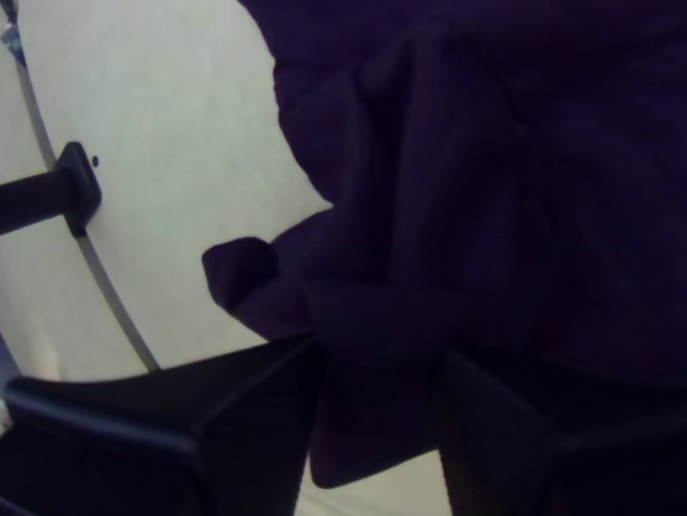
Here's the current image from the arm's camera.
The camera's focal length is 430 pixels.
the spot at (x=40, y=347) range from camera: 36.2 centimetres
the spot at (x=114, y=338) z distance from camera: 26.4 centimetres
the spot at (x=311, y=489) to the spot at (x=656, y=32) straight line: 27.2 centimetres
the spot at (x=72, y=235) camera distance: 23.9 centimetres
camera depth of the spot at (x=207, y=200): 18.3 centimetres
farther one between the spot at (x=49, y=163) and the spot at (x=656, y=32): The spot at (x=49, y=163)
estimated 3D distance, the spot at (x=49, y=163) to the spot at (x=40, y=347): 23.6 centimetres
